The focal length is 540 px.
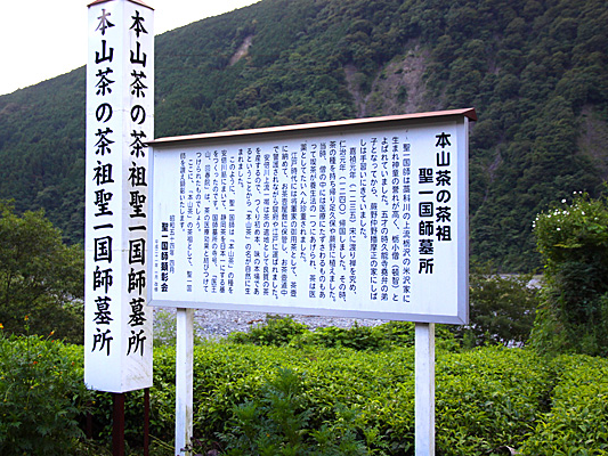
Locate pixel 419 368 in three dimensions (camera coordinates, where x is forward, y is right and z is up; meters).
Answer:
(3.44, 0.73, -0.89)

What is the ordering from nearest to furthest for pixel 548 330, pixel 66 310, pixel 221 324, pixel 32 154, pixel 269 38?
pixel 548 330, pixel 66 310, pixel 221 324, pixel 32 154, pixel 269 38

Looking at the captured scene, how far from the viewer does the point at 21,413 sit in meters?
3.60

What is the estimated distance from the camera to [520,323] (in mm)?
11676

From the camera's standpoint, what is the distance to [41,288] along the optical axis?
13067 mm

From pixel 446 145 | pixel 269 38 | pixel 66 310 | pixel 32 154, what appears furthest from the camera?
pixel 269 38

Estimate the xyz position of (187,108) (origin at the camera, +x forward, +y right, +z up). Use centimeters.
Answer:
(4439, -944, 968)

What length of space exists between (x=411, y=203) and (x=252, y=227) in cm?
120

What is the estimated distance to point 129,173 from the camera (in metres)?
4.31

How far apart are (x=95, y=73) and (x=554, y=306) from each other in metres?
7.39

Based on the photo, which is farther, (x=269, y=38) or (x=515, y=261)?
(x=269, y=38)

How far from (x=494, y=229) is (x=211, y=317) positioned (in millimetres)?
20075

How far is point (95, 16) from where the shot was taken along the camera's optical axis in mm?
4374

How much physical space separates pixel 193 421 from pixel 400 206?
252 centimetres

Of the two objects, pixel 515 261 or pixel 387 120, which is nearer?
pixel 387 120

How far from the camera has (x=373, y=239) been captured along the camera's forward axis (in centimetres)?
356

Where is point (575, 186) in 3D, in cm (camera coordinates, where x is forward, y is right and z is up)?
(3401, 1710, 262)

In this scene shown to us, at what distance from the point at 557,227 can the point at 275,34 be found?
167 feet

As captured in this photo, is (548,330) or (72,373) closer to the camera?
(72,373)

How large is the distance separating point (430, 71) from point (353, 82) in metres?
7.00

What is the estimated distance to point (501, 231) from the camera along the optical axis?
3382 centimetres

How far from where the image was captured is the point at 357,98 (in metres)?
47.8

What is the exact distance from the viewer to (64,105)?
49.8m
